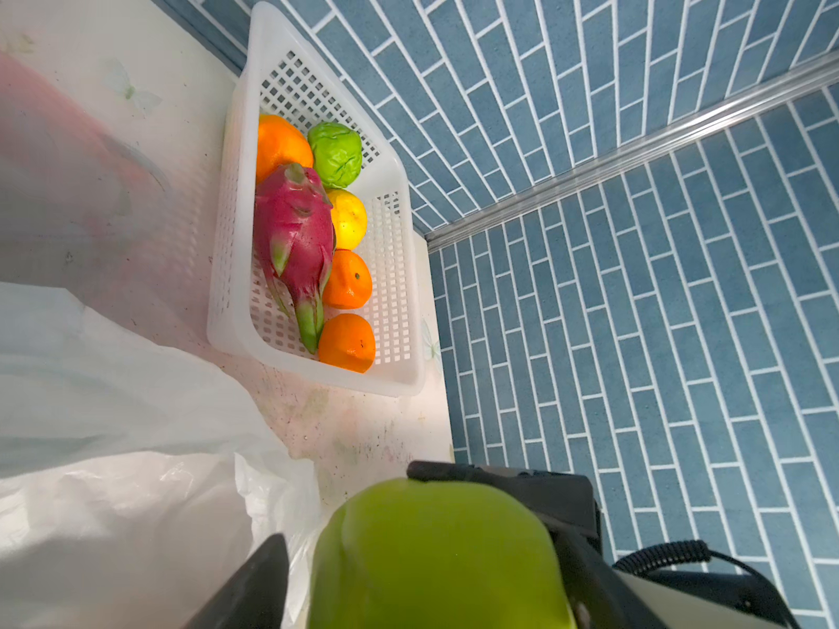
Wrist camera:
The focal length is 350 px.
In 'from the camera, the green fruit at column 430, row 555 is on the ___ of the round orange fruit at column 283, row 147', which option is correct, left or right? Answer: right
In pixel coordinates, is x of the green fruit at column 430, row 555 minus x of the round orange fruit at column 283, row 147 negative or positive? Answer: positive
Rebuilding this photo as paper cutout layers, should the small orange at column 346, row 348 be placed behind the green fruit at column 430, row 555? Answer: yes
